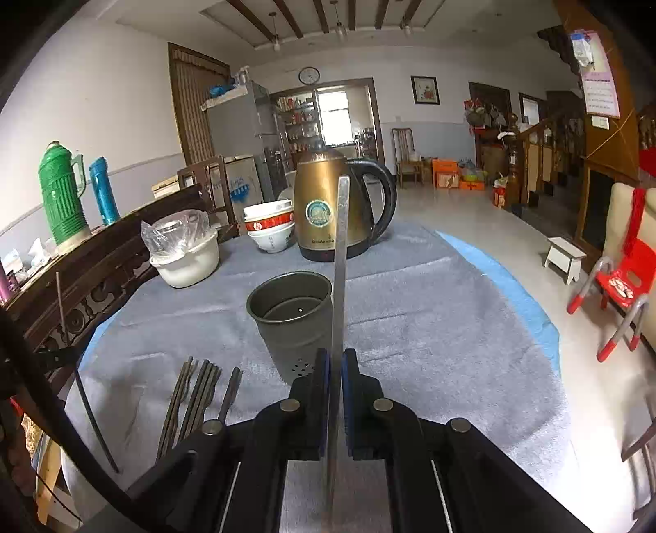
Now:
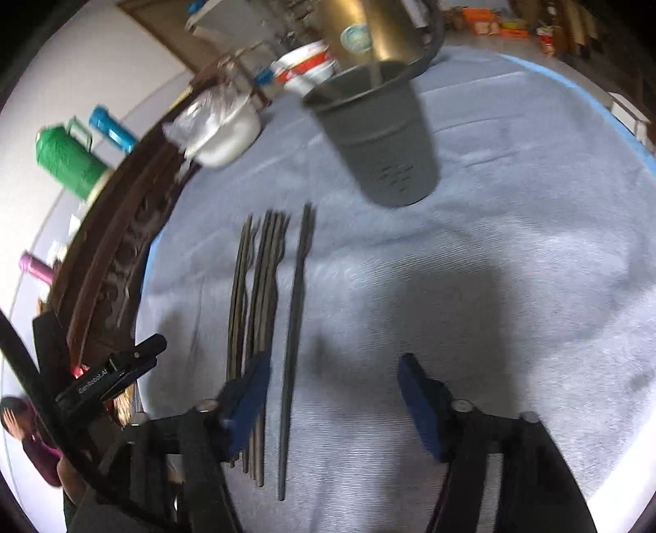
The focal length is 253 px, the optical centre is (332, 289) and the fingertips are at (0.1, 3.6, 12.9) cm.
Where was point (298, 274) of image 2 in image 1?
[220, 421]
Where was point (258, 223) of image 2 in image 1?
[196, 366]
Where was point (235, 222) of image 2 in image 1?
[178, 353]
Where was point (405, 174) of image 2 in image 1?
[308, 371]
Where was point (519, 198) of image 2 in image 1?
[397, 392]
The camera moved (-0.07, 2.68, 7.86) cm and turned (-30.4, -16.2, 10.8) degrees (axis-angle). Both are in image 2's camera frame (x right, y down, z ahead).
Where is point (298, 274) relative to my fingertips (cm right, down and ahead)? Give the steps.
In image 1: (220, 421)
Lens distortion: too large to triangulate
Depth by eye ≈ 20.7 cm
Right of the camera = (x - centre x) · depth / focal length = (298 - 332) · 20.7 / 253 = -2.8 cm
Down from the camera = (y - centre y) · depth / focal length = (274 - 289) · 20.7 / 253 = -1.2 cm
From the fingertips = (right, down, depth) - fingertips = (-2.8, -1.2, 20.7) - (0.1, 3.6, 12.9) = (-2.9, -4.8, 7.8) cm
If I closed now, would that point be between the fingertips? no
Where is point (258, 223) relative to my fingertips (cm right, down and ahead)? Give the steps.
In image 1: (196, 366)
Lens distortion: too large to triangulate
Depth by eye ≈ 27.1 cm
Right of the camera ≈ -8.3 cm
Down from the camera ≈ -7.4 cm
From the fingertips = (right, down, depth) - fingertips = (-8.3, -7.4, 27.1) - (0.1, 3.6, 12.9) = (-8.4, -11.0, 14.2) cm
If I closed now, would that point be between the fingertips? no
